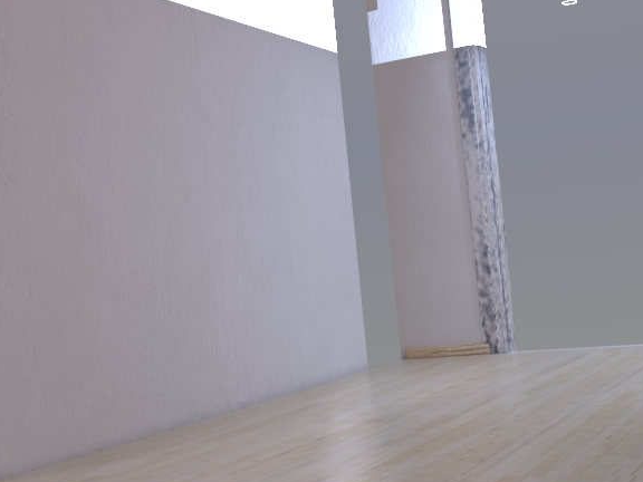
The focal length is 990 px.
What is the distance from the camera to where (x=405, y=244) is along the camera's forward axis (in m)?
4.32

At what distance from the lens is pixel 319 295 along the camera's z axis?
3769 mm

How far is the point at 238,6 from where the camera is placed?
11.4 ft

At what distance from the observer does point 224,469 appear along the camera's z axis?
2.22m

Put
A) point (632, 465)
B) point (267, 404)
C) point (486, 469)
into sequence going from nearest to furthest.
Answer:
point (632, 465)
point (486, 469)
point (267, 404)

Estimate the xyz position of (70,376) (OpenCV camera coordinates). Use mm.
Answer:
(-647, 352, 2639)

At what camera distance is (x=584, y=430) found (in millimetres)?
2187

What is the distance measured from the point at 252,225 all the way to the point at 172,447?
1020 millimetres

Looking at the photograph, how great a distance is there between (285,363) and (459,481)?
174 centimetres

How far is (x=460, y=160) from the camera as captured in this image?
4.18m

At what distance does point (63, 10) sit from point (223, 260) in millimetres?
942

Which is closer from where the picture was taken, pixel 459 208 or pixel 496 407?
pixel 496 407

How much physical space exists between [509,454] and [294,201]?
6.01ft

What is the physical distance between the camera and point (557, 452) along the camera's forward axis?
198 cm

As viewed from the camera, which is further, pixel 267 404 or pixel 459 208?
pixel 459 208

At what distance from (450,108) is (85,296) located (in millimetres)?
2030

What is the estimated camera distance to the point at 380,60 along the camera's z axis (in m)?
4.37

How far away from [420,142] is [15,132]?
6.88 ft

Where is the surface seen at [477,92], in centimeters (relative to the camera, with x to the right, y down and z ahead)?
(66, -63, 414)

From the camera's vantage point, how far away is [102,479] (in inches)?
89.6

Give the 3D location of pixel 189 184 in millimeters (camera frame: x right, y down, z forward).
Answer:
(-412, -177, 3148)

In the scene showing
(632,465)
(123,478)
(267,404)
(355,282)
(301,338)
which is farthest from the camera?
(355,282)

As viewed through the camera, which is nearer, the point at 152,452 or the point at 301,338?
the point at 152,452
